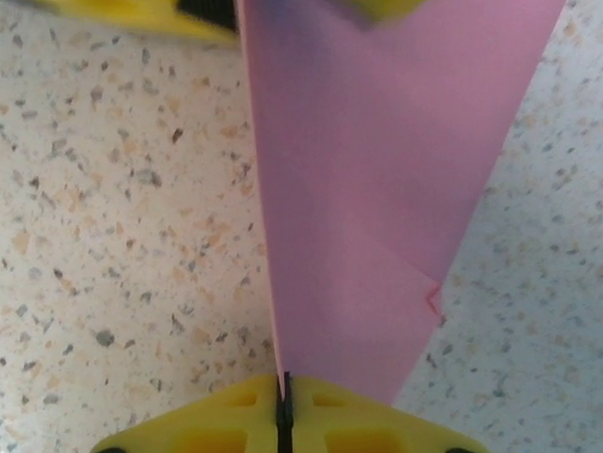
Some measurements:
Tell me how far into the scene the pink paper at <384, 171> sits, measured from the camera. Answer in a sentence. The pink paper at <384, 171> has a depth from the camera of 12.2 centimeters.
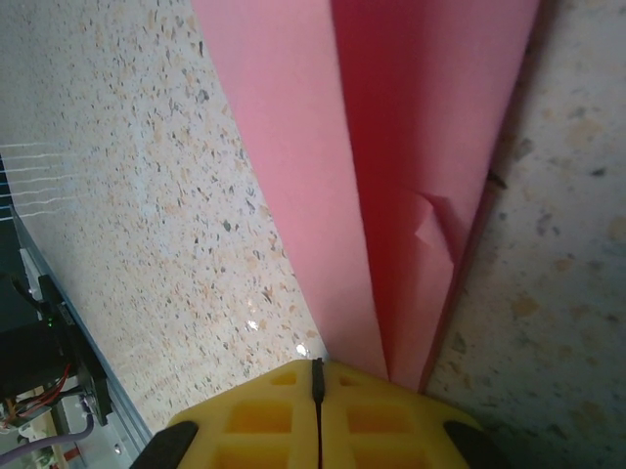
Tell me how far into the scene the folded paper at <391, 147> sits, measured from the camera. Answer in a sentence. The folded paper at <391, 147> has a depth from the camera of 6.3 centimeters.
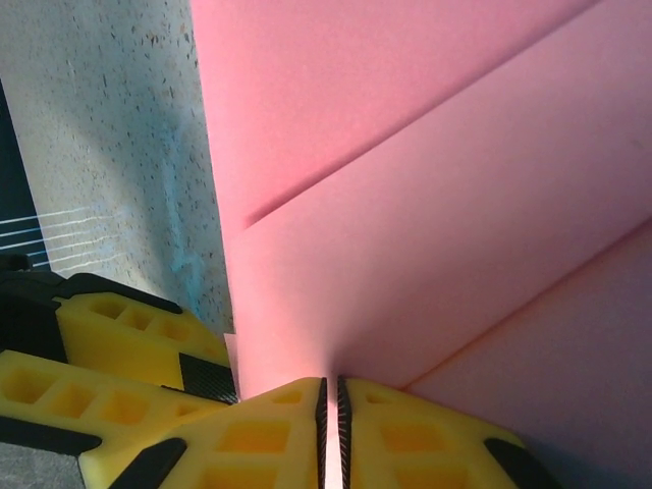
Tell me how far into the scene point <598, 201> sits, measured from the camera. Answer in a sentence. Point <598, 201> has a depth from the camera of 4.8 centimeters.
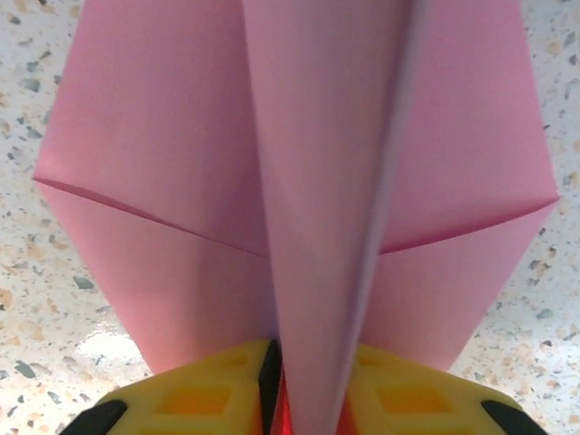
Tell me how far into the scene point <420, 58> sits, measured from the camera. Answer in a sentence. Point <420, 58> has a depth from the camera of 7.8 centimeters.
